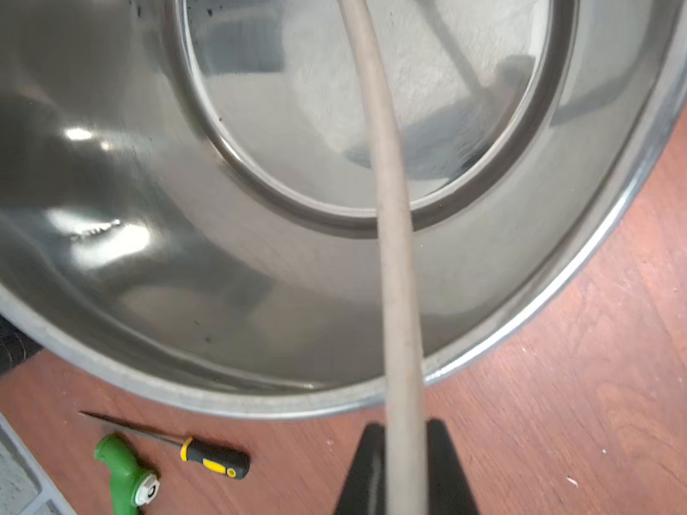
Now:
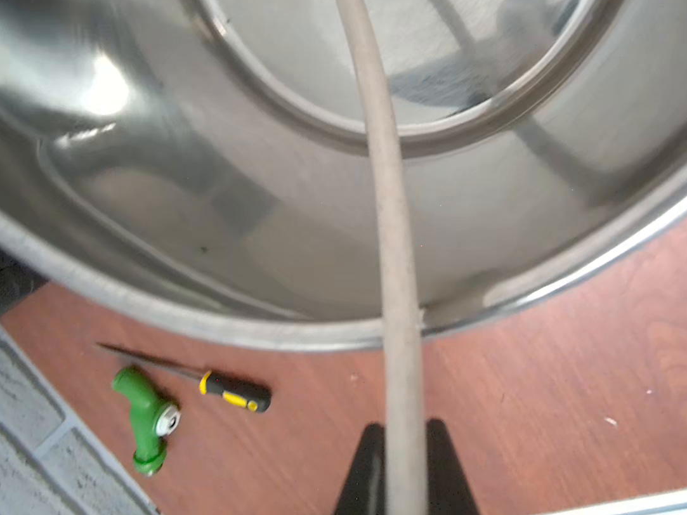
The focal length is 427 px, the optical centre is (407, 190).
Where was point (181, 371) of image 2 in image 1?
[162, 438]
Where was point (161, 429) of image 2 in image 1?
[139, 499]
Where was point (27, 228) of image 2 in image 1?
[48, 318]
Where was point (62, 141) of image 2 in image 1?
[77, 240]
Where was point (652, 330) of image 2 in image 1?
[601, 391]
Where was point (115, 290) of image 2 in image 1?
[117, 369]
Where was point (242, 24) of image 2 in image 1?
[233, 123]
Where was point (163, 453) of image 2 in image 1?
out of view
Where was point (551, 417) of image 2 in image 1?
[516, 479]
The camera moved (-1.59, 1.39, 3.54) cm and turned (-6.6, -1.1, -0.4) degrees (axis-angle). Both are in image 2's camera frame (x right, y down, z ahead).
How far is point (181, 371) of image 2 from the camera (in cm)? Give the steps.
In image 1: (162, 438)
Lens distortion: small, but non-square pixels can throw off triangulation
Depth ≈ 36.9 cm
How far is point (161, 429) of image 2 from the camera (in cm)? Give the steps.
In image 1: (139, 499)
Lens distortion: small, but non-square pixels can throw off triangulation
Depth ≈ 37.1 cm
